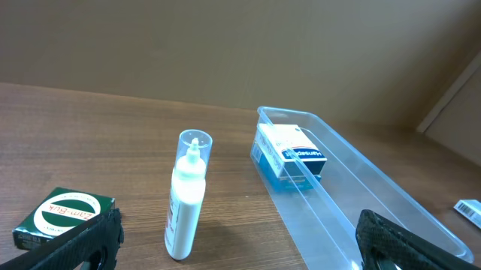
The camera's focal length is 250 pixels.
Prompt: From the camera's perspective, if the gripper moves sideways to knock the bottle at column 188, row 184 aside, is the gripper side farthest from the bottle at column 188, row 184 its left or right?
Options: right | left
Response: right

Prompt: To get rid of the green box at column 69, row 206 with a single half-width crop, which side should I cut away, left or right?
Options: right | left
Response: left

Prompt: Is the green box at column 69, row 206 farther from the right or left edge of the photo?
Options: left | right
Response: right

